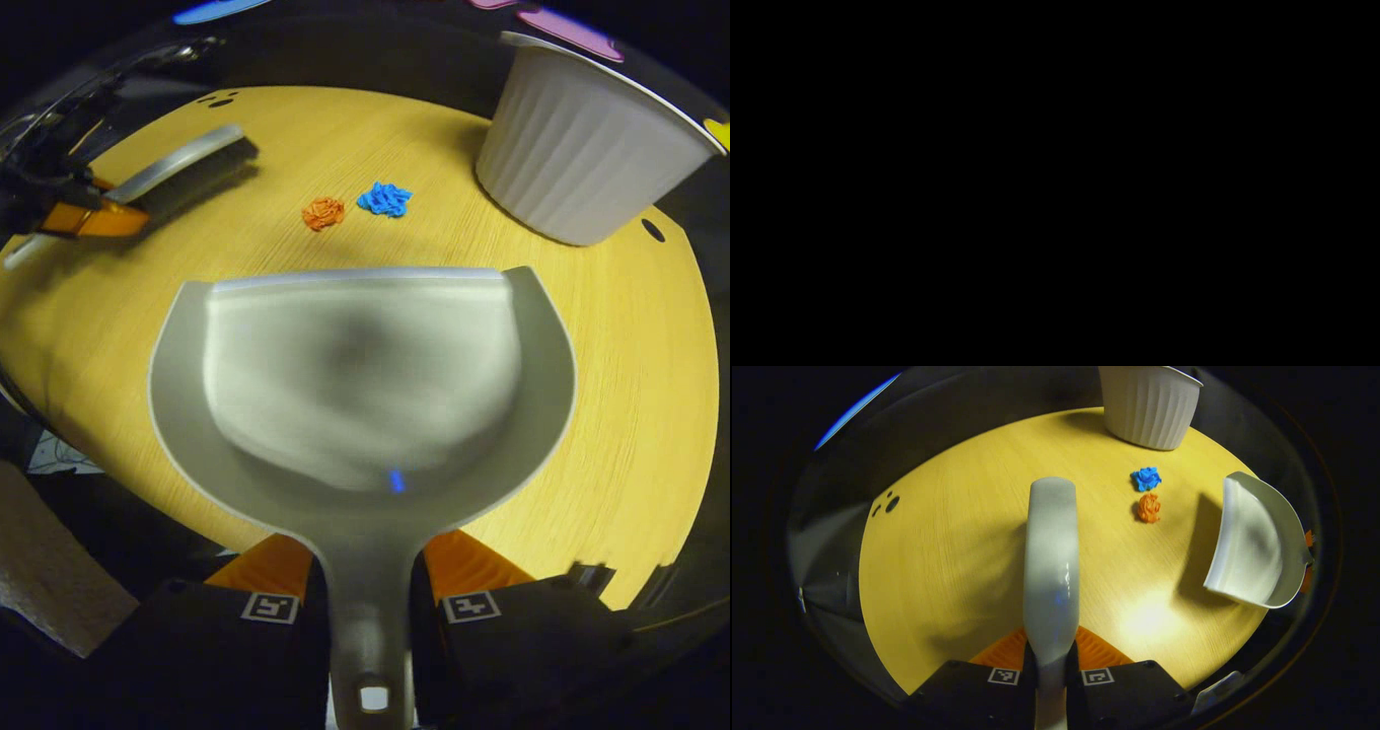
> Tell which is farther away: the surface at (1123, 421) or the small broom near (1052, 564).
surface at (1123, 421)
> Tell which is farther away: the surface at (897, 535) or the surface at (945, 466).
surface at (945, 466)
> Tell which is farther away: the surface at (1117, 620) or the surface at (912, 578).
surface at (912, 578)
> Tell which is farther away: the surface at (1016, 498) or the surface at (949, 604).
surface at (1016, 498)
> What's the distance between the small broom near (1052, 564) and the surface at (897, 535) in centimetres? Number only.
30.7
